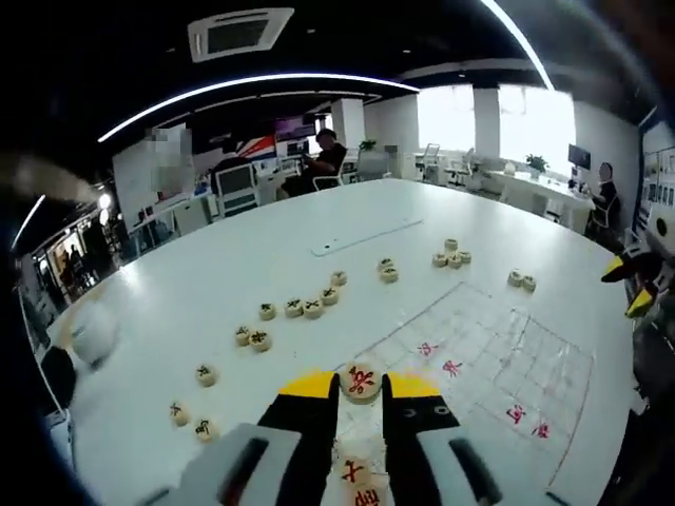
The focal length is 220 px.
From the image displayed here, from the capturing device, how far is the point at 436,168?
3.948m

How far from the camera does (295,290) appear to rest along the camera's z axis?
0.332 meters

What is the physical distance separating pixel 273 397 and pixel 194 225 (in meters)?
2.995

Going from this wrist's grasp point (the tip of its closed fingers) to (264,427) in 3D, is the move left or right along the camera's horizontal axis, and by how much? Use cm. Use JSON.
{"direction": "left", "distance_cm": 2.9}

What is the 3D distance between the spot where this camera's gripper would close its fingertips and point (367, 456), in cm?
9.5

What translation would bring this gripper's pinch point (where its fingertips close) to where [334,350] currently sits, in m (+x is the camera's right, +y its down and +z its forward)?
(-0.018, 0.034, 0.107)

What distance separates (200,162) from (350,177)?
399.0 centimetres

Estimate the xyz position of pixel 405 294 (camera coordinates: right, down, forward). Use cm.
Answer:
(7.2, 3.0, 30.1)

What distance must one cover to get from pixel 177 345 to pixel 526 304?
51.1 centimetres

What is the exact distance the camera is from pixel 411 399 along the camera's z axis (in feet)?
0.277

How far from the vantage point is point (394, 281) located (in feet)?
1.078

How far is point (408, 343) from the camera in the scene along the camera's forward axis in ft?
0.754

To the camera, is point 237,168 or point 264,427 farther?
point 237,168

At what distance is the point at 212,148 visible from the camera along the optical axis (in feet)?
12.999

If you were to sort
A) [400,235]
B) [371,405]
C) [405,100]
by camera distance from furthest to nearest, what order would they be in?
[405,100], [400,235], [371,405]

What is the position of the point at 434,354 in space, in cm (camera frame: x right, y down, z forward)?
(8.4, 8.6, 21.2)

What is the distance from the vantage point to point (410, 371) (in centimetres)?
19.9

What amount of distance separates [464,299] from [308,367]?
8.58 inches

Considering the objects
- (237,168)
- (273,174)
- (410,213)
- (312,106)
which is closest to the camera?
(410,213)

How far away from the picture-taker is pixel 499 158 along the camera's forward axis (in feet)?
10.922

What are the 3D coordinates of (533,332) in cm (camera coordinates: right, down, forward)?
(22.6, 7.5, 20.5)

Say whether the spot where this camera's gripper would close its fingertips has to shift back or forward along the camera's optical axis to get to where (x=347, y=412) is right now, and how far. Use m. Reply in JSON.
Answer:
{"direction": "forward", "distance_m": 0.044}

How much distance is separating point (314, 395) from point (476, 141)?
5.161m

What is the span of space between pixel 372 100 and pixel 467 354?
7010 mm

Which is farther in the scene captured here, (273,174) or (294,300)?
(273,174)

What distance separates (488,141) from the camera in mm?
3331

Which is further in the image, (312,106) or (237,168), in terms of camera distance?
(312,106)
